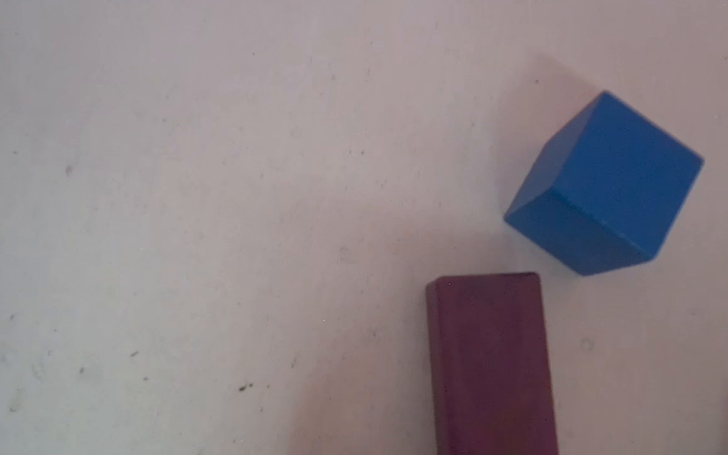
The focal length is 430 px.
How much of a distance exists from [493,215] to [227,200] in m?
0.083

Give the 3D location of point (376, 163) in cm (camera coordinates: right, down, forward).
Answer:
(0.4, -1.8, 13.7)

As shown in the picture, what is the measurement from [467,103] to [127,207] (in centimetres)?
11.0

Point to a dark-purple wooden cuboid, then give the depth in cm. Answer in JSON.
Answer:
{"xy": [491, 390], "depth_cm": 10.7}

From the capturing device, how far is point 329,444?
116mm

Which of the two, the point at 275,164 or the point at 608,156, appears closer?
the point at 608,156

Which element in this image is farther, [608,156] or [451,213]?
[451,213]

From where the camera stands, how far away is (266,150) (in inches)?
5.32

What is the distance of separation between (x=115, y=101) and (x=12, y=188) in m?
0.038

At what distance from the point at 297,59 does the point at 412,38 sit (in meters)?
0.038

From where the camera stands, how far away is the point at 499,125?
0.470 ft

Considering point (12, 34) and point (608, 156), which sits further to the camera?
point (12, 34)

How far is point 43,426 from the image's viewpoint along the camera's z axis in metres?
0.112

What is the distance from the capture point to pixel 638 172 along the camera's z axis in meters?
0.109

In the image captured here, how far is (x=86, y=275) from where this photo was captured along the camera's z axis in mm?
122

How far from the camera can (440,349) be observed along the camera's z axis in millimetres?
110

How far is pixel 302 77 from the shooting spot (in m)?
0.142

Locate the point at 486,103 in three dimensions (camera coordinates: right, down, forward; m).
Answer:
(0.040, -0.037, 0.145)
